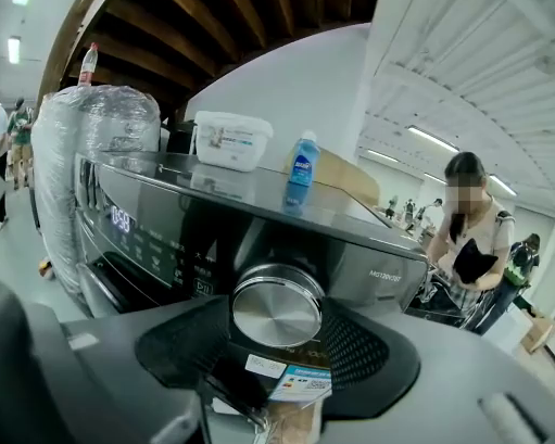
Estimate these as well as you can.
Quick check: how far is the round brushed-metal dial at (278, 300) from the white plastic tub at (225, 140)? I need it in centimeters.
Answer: Around 30.9 centimeters.
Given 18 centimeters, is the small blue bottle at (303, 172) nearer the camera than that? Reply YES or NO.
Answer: NO.
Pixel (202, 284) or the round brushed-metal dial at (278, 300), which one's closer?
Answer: The round brushed-metal dial at (278, 300).
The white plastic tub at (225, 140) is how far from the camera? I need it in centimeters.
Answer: Around 29.7 centimeters.
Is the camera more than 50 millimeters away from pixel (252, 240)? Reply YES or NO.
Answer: YES.
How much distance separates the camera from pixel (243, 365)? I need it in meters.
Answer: Around 0.139 meters.
